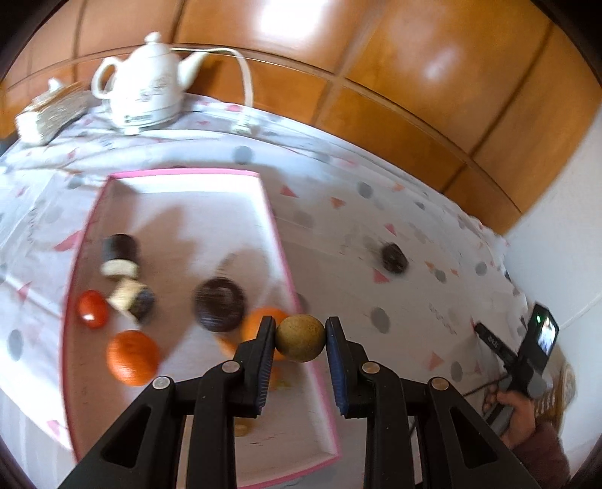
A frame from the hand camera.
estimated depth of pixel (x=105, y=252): 138 mm.
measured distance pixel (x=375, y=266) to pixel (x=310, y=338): 209 mm.
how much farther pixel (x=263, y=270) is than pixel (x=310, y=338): 112 mm.
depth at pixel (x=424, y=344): 242 mm.
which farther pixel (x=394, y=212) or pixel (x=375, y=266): Pixel (x=394, y=212).
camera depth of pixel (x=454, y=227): 435 mm.
